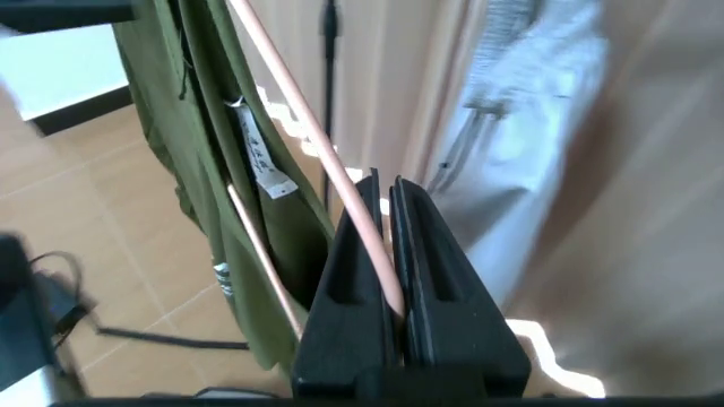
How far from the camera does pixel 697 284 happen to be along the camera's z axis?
0.603m

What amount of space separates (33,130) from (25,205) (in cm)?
43.8

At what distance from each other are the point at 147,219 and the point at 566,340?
1.383 meters

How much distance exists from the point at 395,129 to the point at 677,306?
0.692m

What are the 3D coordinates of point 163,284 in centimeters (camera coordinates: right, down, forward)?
(-63.1, 24.9, 117.3)

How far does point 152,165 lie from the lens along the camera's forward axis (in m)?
1.483

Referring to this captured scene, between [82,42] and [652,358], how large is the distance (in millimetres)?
2128

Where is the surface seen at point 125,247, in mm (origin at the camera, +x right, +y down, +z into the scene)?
(-810, 139, 1258)

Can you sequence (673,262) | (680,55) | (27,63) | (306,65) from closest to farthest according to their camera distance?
(680,55), (673,262), (306,65), (27,63)

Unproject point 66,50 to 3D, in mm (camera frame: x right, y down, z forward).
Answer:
(-1182, -629, 1460)

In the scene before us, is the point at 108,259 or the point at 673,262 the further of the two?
the point at 108,259

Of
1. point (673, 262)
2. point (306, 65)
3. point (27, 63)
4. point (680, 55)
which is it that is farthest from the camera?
point (27, 63)

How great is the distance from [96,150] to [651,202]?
1.839 meters

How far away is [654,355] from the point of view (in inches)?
29.83

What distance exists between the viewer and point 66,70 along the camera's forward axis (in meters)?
1.502

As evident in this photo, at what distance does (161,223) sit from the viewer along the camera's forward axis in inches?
51.72

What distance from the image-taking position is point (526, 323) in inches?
40.63

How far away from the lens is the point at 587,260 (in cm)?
74.0

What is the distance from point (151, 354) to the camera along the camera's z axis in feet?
3.400

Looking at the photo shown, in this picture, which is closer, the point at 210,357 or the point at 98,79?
the point at 210,357

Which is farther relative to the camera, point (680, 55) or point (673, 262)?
point (673, 262)

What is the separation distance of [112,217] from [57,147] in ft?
1.698

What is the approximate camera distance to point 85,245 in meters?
1.261
